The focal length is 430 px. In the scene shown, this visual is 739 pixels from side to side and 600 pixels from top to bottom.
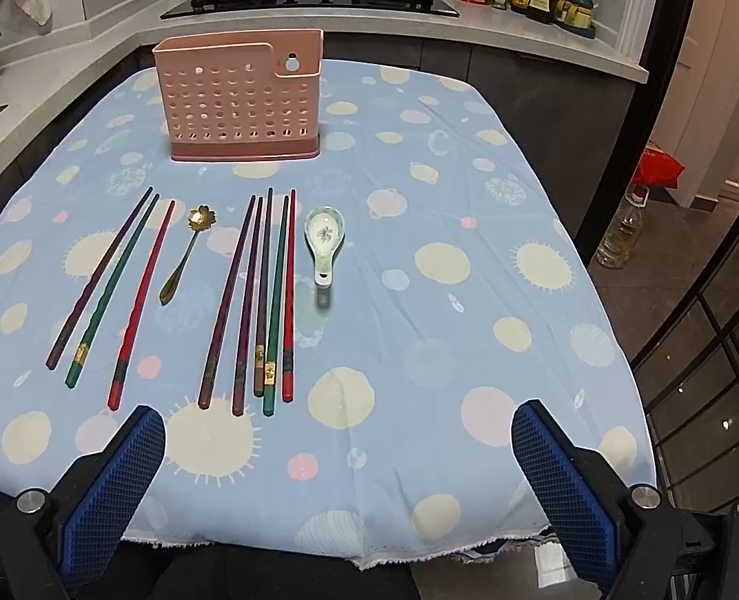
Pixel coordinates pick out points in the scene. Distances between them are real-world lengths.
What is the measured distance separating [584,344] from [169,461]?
0.340 m

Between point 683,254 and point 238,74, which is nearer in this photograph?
point 238,74

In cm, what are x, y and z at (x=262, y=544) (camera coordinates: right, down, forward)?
(-6.4, 15.4, 23.0)

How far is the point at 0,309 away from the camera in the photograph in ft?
0.977

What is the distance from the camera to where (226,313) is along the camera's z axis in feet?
1.075

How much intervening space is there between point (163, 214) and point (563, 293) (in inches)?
16.14

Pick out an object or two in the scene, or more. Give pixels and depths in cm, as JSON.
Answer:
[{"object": "white ceramic spoon", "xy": [326, 242], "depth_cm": 38.9}, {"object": "gold flower-bowl spoon", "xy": [201, 218], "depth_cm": 38.8}, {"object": "blue spotted cloth", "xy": [476, 311], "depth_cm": 35.5}, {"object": "pink perforated utensil holder", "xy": [242, 104], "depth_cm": 42.2}]

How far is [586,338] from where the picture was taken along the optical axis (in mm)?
348

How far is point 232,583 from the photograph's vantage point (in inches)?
8.60

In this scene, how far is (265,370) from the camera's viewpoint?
29.8cm

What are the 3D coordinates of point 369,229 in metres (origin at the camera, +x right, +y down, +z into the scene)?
(0.001, -0.067, 0.408)

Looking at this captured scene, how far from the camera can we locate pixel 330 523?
23.6 cm

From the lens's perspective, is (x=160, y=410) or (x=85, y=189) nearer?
(x=160, y=410)

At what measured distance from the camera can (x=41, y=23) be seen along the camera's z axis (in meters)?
0.649

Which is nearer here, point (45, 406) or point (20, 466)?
point (20, 466)

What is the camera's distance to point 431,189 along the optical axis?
463 millimetres

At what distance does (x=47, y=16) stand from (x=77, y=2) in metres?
0.093

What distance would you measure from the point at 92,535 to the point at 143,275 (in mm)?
320
